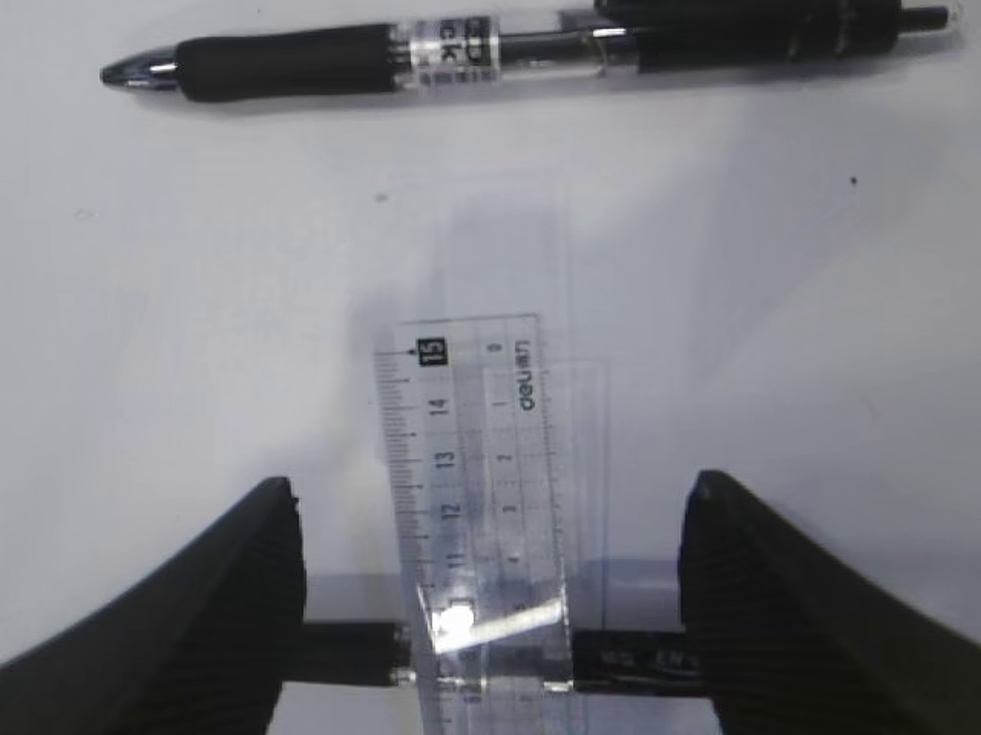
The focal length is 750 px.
if the hand moves 2 cm straight ahead, does it still fall short of the black pen at (632, 37)
A: No B: Yes
B
How far should the end effector advance along its axis to be level with the ruler at (468, 427)? Round it.
1 cm
To aim at the black pen at (632, 37), where should the TCP go, across and up or down?
A: right: 3 cm and up: 7 cm B: left: 3 cm and down: 7 cm C: left: 3 cm and up: 7 cm D: right: 3 cm and down: 7 cm
A
